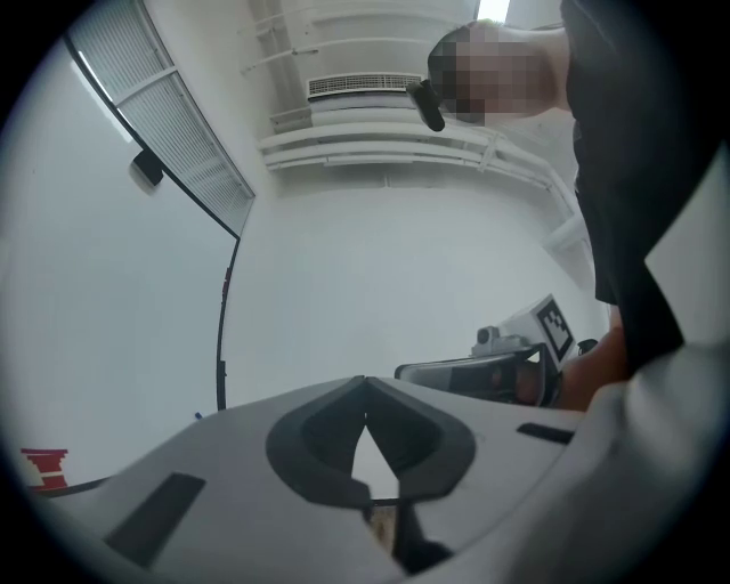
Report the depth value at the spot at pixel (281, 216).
Looks like 1.50 metres.
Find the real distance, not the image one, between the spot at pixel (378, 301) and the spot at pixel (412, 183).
1.34 metres
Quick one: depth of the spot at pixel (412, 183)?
The camera is 1.60 metres from the spot at pixel (412, 183).
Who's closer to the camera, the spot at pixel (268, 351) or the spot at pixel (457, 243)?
That's the spot at pixel (268, 351).
